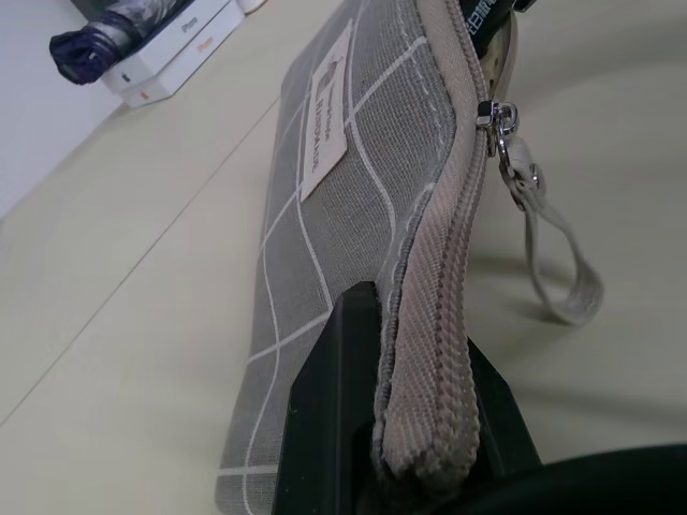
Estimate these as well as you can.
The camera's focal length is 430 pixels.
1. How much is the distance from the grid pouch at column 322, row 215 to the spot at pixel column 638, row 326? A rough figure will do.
0.09 m
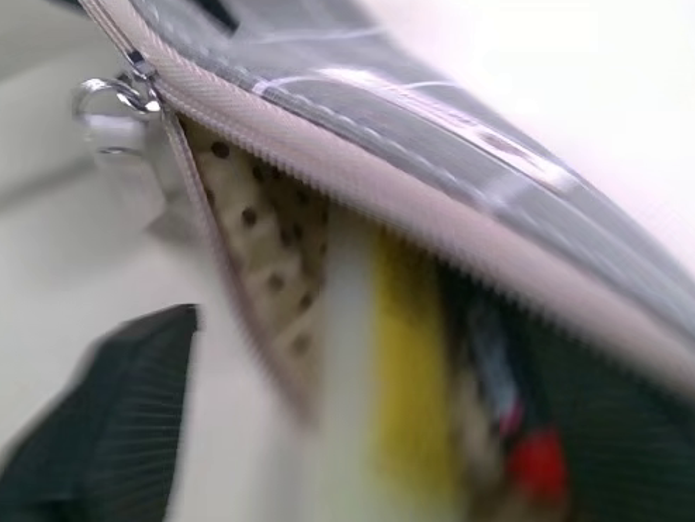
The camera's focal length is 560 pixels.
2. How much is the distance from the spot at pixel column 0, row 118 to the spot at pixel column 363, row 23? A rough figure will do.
0.12 m
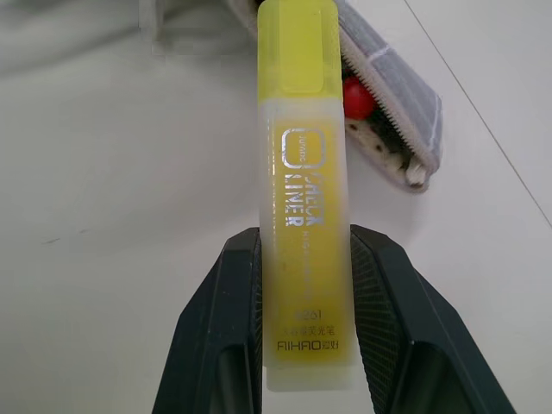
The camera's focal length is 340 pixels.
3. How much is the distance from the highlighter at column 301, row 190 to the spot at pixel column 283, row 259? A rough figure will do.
0.02 m
